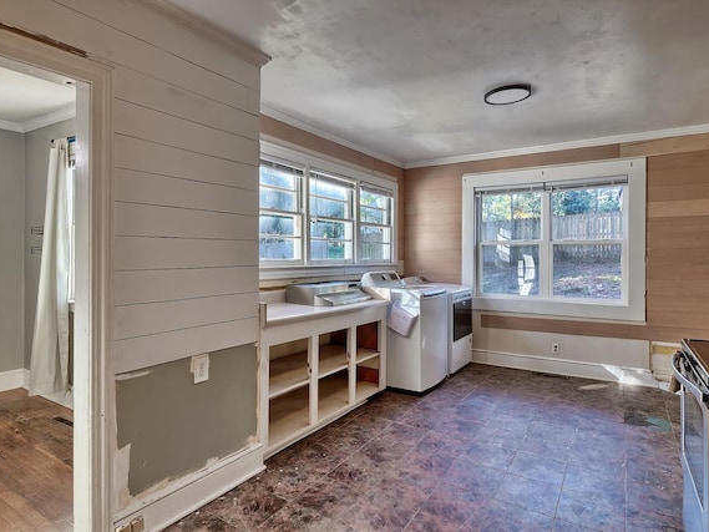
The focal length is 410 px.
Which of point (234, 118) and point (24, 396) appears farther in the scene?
point (24, 396)

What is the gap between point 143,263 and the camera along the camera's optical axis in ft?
6.04

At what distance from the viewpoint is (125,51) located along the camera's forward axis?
1777 mm

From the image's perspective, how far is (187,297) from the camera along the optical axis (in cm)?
203

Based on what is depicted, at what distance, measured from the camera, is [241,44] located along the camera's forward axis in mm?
2220

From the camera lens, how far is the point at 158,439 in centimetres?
193

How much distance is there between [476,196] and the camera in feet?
15.6

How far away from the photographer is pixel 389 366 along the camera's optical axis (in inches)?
149

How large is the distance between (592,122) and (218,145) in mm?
3148

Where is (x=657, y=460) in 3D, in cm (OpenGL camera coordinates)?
(186, -119, -247)

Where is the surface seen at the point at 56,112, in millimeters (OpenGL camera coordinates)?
(-2474, 1275, -3467)

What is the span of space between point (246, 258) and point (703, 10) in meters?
2.56

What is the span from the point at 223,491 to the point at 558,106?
3.45m

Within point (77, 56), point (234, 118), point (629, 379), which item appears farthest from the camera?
point (629, 379)

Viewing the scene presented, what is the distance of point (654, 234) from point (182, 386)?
13.7ft

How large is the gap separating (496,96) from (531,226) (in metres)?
2.00

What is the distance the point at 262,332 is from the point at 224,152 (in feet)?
3.38

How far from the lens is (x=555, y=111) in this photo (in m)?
3.24

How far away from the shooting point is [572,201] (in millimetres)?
4233

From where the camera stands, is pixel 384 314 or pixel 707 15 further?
pixel 384 314

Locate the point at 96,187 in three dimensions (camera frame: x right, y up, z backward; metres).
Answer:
(-1.05, 0.32, -1.69)

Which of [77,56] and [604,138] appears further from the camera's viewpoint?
[604,138]

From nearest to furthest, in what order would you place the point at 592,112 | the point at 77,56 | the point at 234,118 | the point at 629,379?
the point at 77,56 → the point at 234,118 → the point at 592,112 → the point at 629,379
